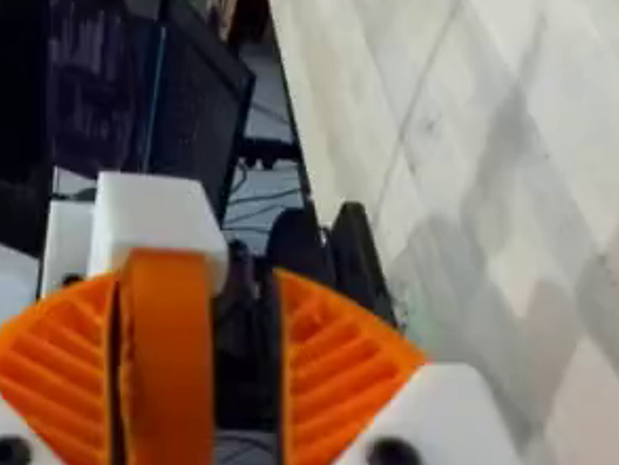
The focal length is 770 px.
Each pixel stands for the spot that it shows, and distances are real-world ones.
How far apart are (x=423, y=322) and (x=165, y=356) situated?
257 mm

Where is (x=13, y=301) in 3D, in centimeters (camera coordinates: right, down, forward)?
(-11.1, 2.6, 27.8)

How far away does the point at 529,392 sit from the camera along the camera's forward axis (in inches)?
12.79

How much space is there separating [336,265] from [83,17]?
0.777 metres

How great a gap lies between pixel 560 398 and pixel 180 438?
0.187 metres

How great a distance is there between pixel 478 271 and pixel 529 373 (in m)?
0.058

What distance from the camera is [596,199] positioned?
0.296 m

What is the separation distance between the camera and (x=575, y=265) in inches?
12.00

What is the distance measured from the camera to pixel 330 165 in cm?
56.7

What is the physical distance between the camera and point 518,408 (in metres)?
0.330

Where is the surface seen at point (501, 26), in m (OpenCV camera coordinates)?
(0.084, -0.092, 0.366)

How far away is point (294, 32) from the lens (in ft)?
2.233

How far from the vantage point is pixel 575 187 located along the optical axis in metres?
0.309

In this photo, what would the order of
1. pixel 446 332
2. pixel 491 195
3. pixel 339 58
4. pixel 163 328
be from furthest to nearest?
pixel 339 58
pixel 446 332
pixel 491 195
pixel 163 328

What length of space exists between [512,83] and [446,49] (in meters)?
0.069

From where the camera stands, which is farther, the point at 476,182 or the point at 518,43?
the point at 476,182

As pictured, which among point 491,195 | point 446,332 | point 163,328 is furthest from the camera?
point 446,332

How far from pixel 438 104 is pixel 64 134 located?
3.107 feet

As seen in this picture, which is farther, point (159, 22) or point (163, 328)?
point (159, 22)

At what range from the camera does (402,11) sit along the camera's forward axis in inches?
18.54

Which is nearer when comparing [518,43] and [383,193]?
[518,43]

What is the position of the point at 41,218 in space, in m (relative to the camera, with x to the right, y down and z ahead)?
(-0.120, -0.006, 0.333)

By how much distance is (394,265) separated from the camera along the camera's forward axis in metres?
0.454
